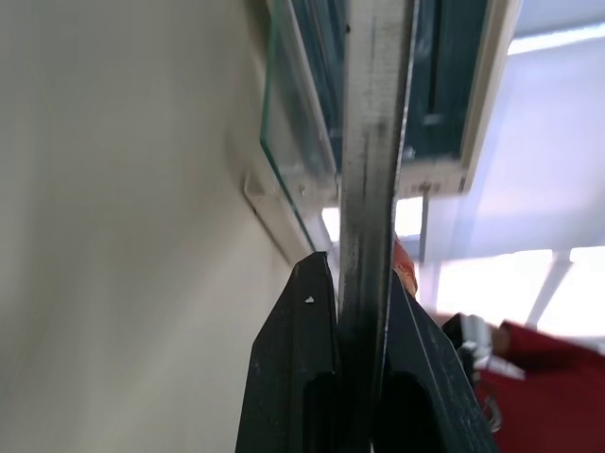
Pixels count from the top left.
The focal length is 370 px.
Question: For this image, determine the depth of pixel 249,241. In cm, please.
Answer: 24.8

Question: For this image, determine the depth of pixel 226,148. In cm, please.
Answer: 22.1

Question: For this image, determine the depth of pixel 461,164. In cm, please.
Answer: 40.7

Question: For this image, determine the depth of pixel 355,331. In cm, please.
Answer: 6.1

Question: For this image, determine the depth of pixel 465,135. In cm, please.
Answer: 36.7

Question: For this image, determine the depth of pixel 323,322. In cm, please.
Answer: 6.9

